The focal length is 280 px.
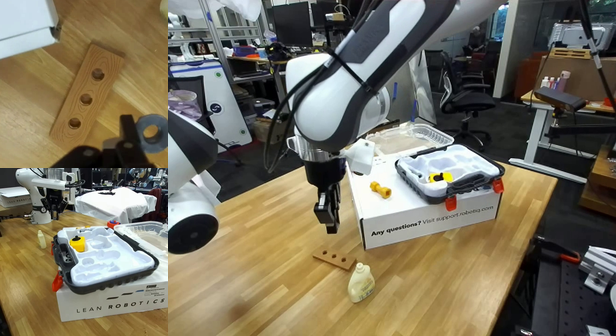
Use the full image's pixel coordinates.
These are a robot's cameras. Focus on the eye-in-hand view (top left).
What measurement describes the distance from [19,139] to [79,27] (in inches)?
5.62

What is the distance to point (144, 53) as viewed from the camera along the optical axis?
0.972 feet

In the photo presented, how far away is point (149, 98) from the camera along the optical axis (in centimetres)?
31.1

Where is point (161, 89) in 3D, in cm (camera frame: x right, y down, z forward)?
(8.8, 0.7, 30.9)

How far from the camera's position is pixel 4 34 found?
174 mm

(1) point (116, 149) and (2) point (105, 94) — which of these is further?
(2) point (105, 94)

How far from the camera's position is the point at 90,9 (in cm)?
28.1

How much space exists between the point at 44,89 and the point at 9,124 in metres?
0.06

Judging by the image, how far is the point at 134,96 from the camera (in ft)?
1.01

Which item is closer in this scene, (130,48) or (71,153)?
(71,153)

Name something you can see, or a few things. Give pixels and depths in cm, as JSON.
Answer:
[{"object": "wooden block", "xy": [91, 86], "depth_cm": 29.6}]

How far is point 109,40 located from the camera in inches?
11.44

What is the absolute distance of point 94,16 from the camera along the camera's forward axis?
0.28 m

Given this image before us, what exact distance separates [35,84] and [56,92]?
2.4cm

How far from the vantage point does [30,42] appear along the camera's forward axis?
17.5cm

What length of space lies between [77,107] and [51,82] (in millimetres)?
39

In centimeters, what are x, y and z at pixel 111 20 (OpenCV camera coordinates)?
(2.9, -6.5, 28.5)

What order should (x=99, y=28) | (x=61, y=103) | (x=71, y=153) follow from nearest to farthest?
(x=71, y=153), (x=99, y=28), (x=61, y=103)
